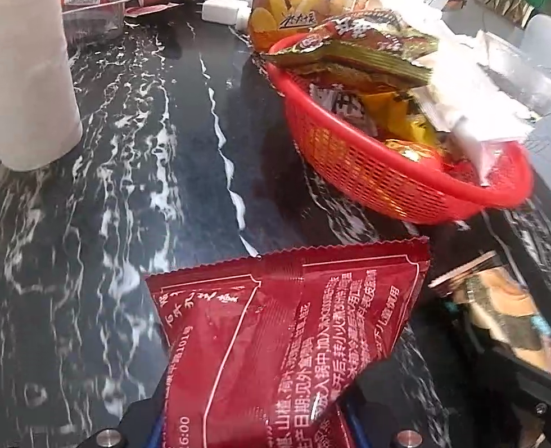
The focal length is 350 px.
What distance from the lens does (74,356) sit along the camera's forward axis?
114mm

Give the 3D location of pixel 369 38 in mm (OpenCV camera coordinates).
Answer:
(47, -94, 150)

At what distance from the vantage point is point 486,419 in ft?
0.416

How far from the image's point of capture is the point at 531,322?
136 millimetres

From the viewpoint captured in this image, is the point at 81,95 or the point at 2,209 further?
the point at 81,95

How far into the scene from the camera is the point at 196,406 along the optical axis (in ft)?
0.247

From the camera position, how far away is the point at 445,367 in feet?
0.465

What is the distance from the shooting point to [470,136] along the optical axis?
200 millimetres

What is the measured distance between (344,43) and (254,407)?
163mm

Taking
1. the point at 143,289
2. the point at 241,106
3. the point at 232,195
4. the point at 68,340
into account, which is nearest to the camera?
the point at 68,340

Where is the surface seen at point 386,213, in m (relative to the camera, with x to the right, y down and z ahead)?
(0.062, -0.007, 0.186)

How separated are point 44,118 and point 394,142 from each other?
0.673ft

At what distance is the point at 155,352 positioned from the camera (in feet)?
0.405

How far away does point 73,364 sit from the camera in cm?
11.2

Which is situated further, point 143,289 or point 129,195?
point 129,195

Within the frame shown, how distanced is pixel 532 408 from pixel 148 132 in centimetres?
25.5

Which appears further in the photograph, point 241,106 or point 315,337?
point 241,106

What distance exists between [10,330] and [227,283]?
0.339 feet

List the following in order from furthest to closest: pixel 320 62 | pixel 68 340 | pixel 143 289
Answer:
pixel 320 62, pixel 143 289, pixel 68 340

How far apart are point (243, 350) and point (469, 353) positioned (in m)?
0.118

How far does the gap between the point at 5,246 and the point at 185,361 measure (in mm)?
129

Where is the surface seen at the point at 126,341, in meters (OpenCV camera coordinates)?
(-0.060, 0.046, 0.123)

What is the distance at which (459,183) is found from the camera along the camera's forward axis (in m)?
0.135
